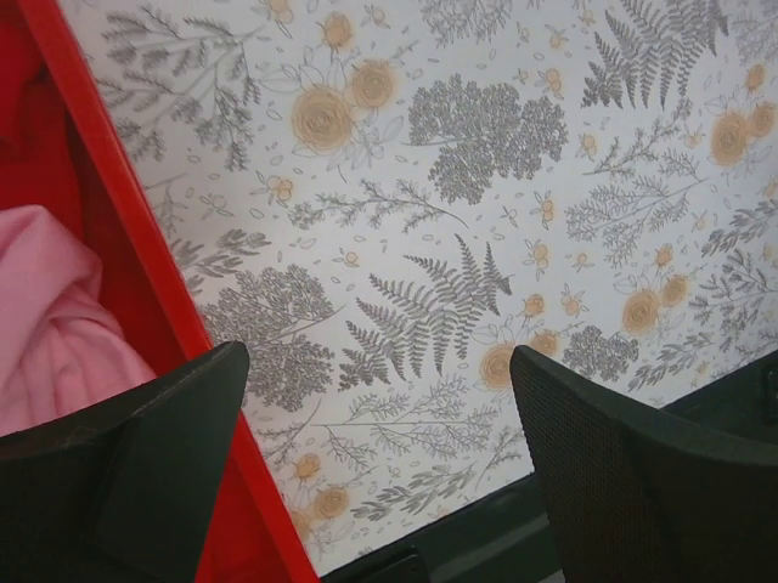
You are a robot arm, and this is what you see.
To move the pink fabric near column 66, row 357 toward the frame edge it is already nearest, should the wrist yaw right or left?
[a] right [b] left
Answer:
a
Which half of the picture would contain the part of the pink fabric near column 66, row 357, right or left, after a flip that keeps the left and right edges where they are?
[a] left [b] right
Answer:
a
